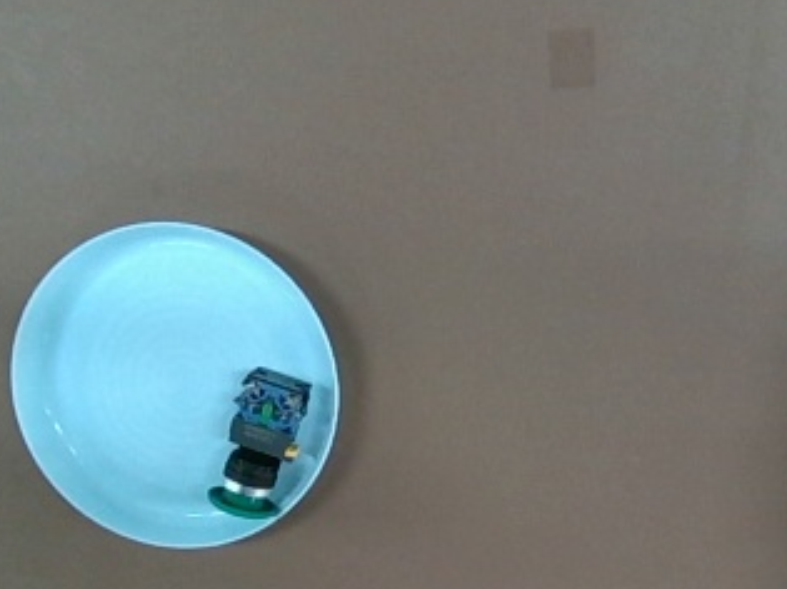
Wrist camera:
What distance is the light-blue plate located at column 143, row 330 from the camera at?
It's roughly 54.6 centimetres from the lens.

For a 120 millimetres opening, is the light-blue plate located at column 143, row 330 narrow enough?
no

